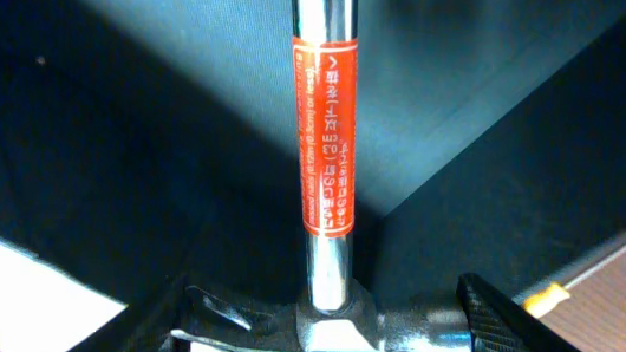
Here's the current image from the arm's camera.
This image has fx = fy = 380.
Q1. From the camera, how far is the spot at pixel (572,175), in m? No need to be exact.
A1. 0.12 m from the camera.

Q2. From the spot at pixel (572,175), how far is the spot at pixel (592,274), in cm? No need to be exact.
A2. Close to 14 cm.

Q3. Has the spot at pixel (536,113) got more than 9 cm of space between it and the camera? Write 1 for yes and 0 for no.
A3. 1

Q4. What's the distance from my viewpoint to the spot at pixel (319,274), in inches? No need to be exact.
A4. 3 in or so.

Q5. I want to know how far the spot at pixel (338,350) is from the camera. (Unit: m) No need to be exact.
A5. It's 0.09 m away.

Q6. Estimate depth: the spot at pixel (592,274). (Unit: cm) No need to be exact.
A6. Depth: 22 cm.

